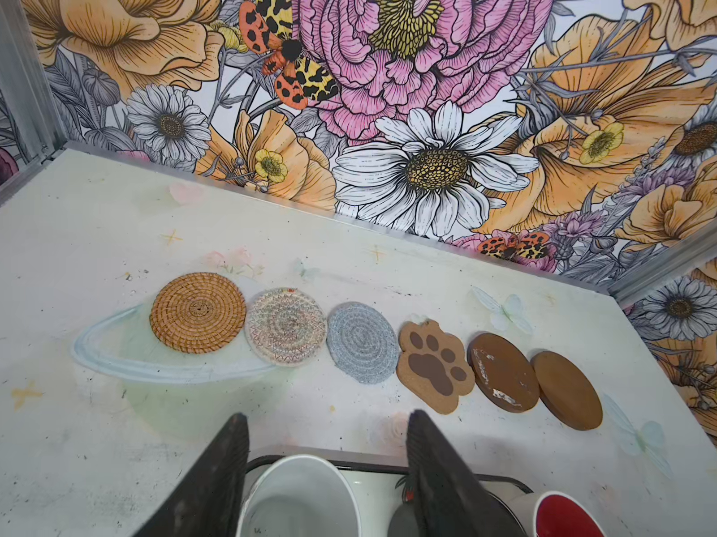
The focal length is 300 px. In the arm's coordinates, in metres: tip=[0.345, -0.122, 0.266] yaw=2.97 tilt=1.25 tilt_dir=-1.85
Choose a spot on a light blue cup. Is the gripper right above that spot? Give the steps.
Light blue cup: pixel (297, 497)
Going straight down, the gripper lands at: (242, 522)
Offset right in the picture ≈ 0.041 m
Offset up in the picture ≈ 0.014 m
Picture right, in the arm's axes = (cos(yaw), sin(yaw)) = (cos(2.97), sin(2.97)) = (-0.985, 0.171)
Picture up, in the arm's axes = (-sin(yaw), cos(yaw)) = (-0.171, -0.985)
Move = offset right × picture right + offset up × picture up = 0.041 × (-0.985, 0.171) + 0.014 × (-0.171, -0.985) = (-0.043, -0.007) m
Goal = tip + move = (0.345, -0.122) + (-0.043, -0.007) = (0.302, -0.129) m
Length of the move = √((-0.043)² + (-0.007)²) = 0.044 m
Lined up (within 0.02 m)? 0.044 ≥ 0.02, so no
